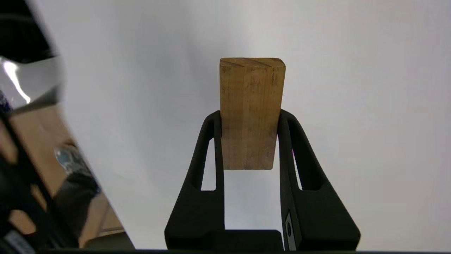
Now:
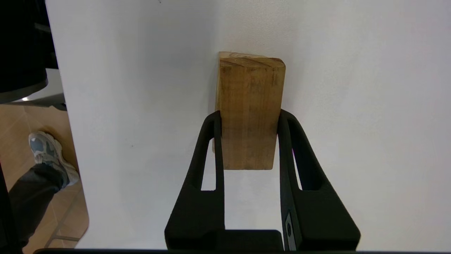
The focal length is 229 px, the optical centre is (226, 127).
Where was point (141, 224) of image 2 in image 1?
[150, 99]
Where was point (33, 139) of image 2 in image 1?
[58, 152]
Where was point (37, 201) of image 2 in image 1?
[77, 204]
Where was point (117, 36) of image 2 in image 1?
out of view
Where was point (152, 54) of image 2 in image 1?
out of view
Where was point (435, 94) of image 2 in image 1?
out of view
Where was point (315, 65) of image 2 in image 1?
out of view
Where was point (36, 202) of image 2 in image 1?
[77, 205]
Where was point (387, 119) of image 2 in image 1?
out of view
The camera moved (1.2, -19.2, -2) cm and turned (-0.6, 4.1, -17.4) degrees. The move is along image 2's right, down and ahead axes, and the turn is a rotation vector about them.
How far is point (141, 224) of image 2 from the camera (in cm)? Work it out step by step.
Match in image 1: (150, 99)
Lens distortion: small
Without the rotation = (150, 99) rotated by (0.6, -4.1, 17.4) degrees = (144, 71)
Disparity in y = 71 − 224 = -153 px
Pixels from centre = 71 − 127 = -56 px
Depth = (focal length × move down − pixels from centre × move ahead) / disparity = (229 × (-19.2) − (-56) × (-2)) / (-153) = (-4396.8 − 112) / (-153) = -4508.8 / (-153) = 29.5 cm
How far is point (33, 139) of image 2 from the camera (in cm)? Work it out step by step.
Match in image 1: (58, 152)
Lens distortion: small
Without the rotation = (58, 152) rotated by (0.6, -4.1, 17.4) degrees = (32, 94)
Disparity in y = 94 − 139 = -45 px
Pixels from centre = 94 − 127 = -33 px
Depth = (focal length × move down − pixels from centre × move ahead) / disparity = (229 × (-19.2) − (-33) × (-2)) / (-45) = (-4396.8 − 66) / (-45) = -4462.8 / (-45) = 99.2 cm
